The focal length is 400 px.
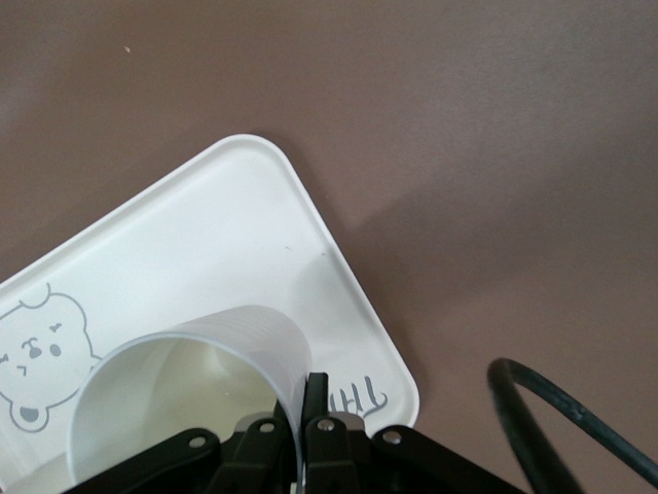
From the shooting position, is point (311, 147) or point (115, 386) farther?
point (311, 147)

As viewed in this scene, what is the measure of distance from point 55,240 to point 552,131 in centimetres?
33.9

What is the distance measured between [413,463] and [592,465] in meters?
0.230

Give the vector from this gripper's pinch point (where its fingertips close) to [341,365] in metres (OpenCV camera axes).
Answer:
(0.018, 0.018, 0.100)

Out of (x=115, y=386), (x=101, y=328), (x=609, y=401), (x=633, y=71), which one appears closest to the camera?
(x=115, y=386)

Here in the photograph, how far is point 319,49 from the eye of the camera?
0.246m

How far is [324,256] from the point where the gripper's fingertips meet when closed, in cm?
10.9

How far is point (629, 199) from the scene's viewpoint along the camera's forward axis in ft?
0.767

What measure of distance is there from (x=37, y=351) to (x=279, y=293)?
0.627 feet

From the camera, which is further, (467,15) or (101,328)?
(101,328)

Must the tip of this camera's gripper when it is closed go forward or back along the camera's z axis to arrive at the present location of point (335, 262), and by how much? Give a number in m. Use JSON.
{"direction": "forward", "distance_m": 0.093}

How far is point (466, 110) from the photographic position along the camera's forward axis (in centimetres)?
24.0

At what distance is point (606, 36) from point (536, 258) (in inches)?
5.24

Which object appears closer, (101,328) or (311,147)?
(311,147)

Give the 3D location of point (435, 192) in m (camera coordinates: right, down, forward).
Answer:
(0.065, -0.035, 0.247)

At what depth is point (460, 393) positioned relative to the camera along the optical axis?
0.849ft

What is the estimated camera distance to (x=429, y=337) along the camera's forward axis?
0.257 m

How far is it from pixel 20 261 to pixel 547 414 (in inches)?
14.94

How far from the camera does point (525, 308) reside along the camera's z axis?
0.248 metres

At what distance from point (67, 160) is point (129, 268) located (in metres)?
0.086

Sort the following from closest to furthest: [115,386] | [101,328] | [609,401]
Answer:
[115,386] → [609,401] → [101,328]

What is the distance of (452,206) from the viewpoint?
9.72 inches

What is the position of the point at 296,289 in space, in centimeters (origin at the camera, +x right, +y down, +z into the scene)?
(-2.3, 2.7, 26.2)

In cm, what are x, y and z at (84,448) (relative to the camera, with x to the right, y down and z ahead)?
(-8.3, 6.7, 13.2)

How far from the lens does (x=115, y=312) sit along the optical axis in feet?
0.921

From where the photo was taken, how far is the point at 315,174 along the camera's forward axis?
255 millimetres

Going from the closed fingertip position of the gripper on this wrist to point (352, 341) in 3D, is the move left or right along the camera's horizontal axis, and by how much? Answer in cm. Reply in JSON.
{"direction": "right", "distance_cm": 2.4}
